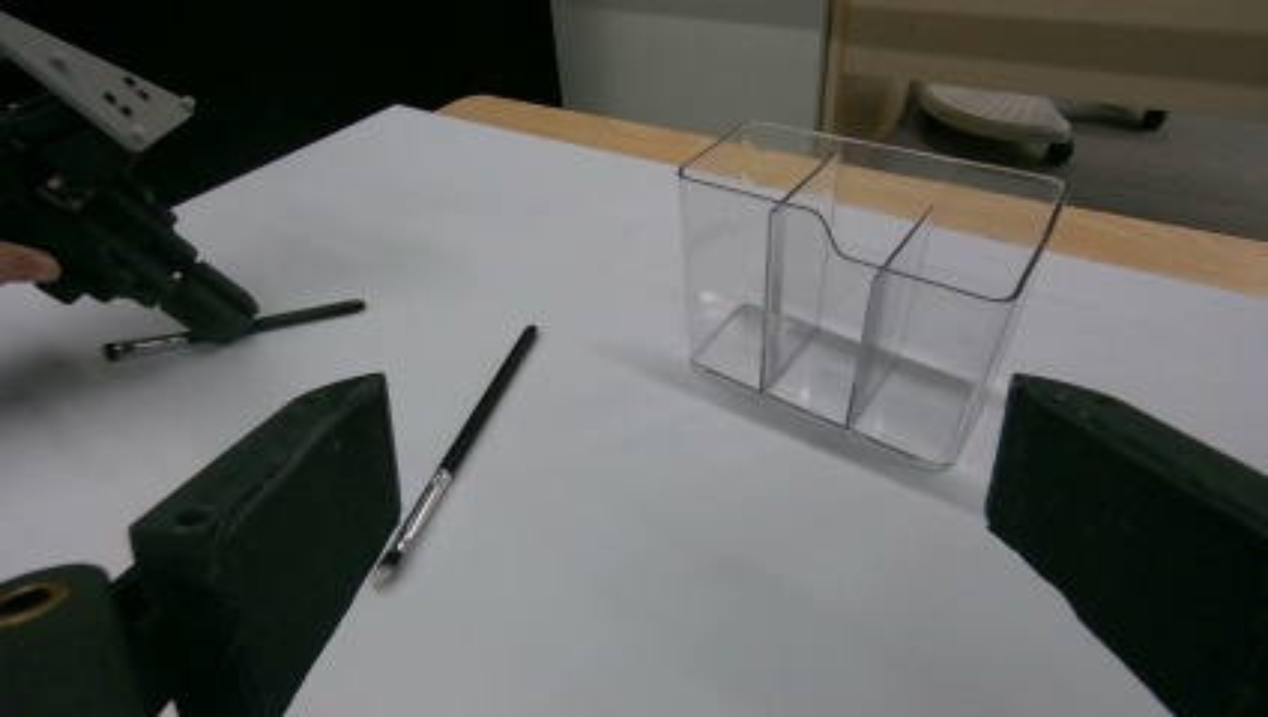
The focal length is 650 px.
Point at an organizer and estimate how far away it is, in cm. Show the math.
Location: (829, 252)
Opposite edges: (684, 199), (1008, 330)
Apparent size = √((1008 − 684)² + (330 − 199)²) = 349 px
Real size ≈ 12.4 cm
Depth = focal length × real size / apparent size = 650 × 12.4 / 349 = 23.1 cm
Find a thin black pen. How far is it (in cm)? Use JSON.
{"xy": [468, 434], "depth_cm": 29.3}
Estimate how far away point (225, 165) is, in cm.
108.5
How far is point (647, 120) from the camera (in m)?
1.692
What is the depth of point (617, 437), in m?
0.289
